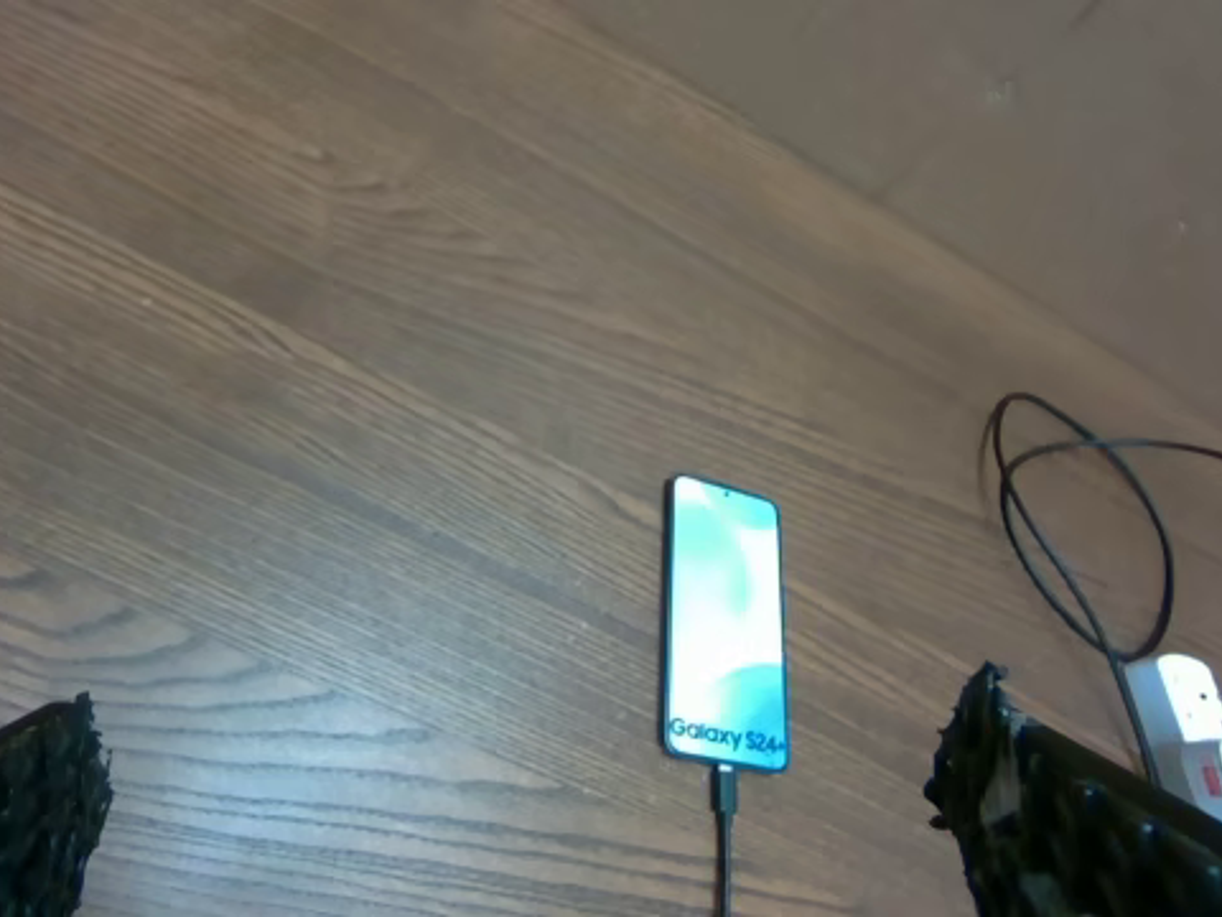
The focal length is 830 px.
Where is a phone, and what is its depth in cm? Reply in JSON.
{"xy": [726, 724], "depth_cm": 42.9}
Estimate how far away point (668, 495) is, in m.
0.481
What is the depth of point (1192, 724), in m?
0.535
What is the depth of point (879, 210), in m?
0.681
